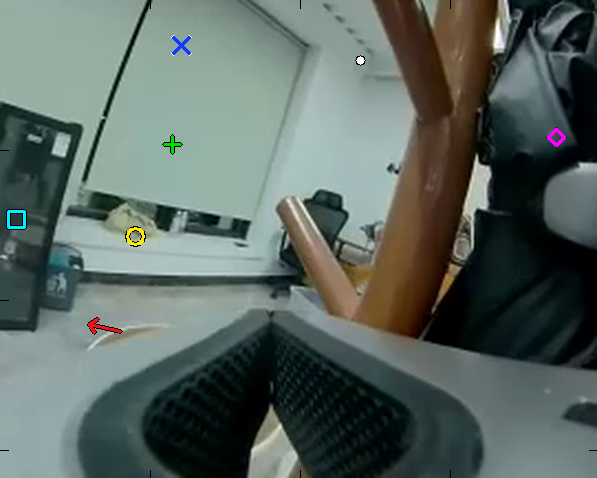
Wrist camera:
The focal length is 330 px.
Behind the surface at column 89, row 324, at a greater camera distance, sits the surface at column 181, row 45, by 0.44 m.
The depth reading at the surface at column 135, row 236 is 2.31 m.
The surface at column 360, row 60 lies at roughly 3.52 m from the camera.
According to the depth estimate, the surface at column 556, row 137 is 0.09 m from the camera.
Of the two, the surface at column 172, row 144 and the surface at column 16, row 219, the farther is the surface at column 172, row 144.
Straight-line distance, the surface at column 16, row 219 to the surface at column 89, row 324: 0.77 m.
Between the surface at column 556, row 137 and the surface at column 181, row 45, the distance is 2.70 m.
